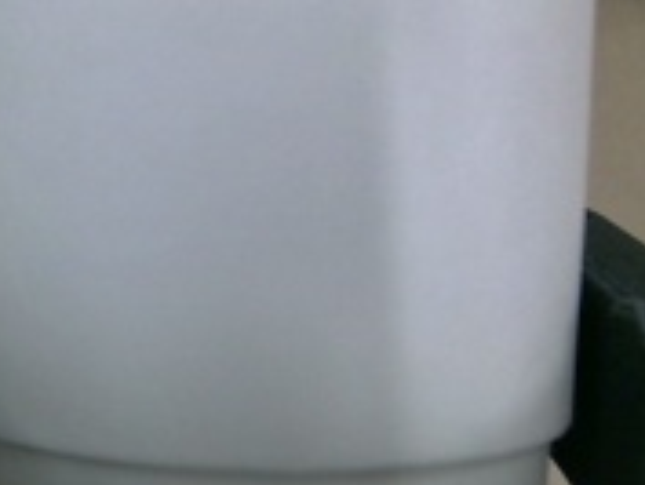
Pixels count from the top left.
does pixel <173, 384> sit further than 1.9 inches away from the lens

yes

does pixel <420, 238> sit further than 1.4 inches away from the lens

yes

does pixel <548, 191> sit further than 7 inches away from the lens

no

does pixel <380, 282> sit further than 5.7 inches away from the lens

no

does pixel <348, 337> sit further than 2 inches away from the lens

yes

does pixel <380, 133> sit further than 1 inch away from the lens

yes

